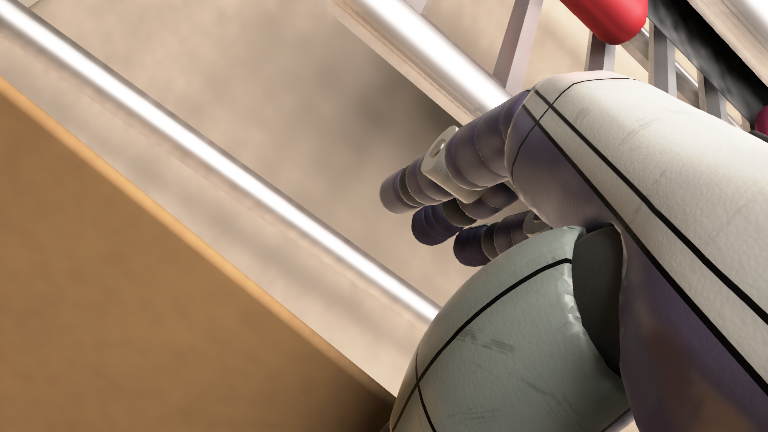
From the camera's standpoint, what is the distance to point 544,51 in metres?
0.84

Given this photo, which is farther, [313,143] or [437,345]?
[313,143]

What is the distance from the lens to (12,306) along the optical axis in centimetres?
12.3

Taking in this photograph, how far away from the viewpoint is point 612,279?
0.08 m

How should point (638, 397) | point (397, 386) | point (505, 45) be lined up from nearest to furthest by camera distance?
1. point (638, 397)
2. point (505, 45)
3. point (397, 386)

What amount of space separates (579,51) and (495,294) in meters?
0.90

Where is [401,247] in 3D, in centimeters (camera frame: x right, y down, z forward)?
(1.5, 2.7, 52.1)

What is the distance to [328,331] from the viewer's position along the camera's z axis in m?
0.44

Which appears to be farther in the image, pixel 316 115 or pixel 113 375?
pixel 316 115

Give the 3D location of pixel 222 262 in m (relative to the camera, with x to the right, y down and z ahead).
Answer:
(-0.029, 0.008, 0.113)

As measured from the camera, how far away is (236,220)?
43.7 centimetres

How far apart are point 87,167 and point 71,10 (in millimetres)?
390

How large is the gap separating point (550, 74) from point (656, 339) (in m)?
0.80

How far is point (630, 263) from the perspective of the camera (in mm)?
74

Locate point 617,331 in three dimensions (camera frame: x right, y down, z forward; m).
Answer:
(0.029, 0.014, 0.077)

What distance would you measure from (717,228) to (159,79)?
0.44m

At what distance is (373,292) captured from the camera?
0.38 meters

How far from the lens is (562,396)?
80 mm

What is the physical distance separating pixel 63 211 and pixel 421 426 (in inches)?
2.90

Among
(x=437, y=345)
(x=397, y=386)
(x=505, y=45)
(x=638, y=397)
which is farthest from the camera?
(x=397, y=386)

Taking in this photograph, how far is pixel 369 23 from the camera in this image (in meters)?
0.24

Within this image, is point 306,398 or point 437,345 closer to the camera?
point 437,345

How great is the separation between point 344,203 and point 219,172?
17.4 centimetres
